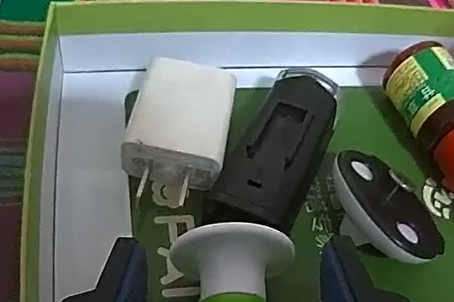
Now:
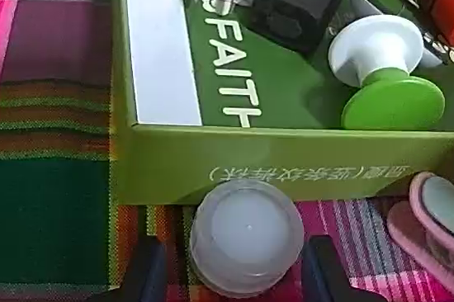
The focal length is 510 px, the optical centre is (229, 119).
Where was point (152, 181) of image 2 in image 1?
out of view
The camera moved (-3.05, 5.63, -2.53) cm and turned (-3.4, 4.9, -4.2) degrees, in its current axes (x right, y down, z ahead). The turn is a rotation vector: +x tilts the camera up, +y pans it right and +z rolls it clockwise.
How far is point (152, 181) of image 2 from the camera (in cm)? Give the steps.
Match in image 1: out of view, so can't triangulate
Estimated depth ~ 12.4 cm
